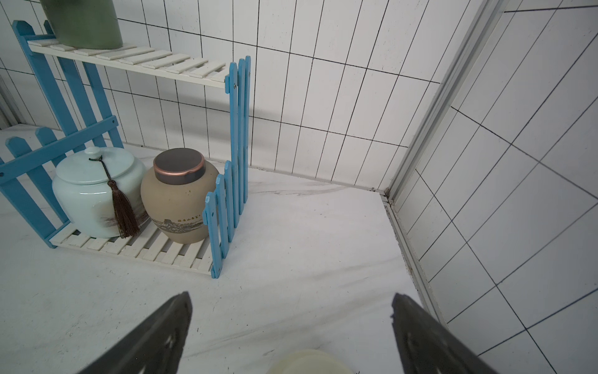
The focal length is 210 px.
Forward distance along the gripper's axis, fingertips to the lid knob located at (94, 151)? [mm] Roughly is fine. ~249 mm
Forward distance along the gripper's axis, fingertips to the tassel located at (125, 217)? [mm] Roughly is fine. ~215 mm
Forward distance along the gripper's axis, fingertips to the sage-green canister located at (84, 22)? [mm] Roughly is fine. ~279 mm
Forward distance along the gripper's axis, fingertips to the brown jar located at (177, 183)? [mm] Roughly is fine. ~215 mm
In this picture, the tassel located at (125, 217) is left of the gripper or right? left
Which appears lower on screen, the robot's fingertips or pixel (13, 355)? pixel (13, 355)
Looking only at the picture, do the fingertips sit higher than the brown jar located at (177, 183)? no
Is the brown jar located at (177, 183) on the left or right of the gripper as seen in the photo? left
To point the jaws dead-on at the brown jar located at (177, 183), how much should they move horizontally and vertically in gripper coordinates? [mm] 170 mm to the left, 45 mm down
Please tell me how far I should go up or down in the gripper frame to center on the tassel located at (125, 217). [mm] 102 mm down
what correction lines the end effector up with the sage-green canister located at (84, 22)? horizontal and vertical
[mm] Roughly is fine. 282 mm to the left, 148 mm up
